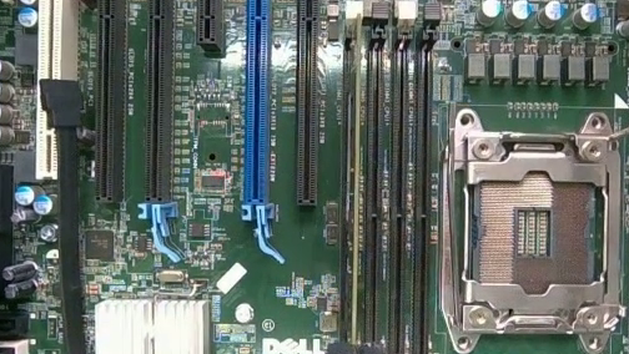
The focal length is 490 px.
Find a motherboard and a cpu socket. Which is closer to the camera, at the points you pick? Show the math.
Motherboard: pixel (358, 101), depth ~ 18.6 cm
Cpu socket: pixel (531, 207), depth ~ 20.6 cm
Compare the depths: 18.6 < 20.6
Closer: motherboard
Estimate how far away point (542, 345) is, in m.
0.21
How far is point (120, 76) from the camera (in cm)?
20.6
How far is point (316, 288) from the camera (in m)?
0.21
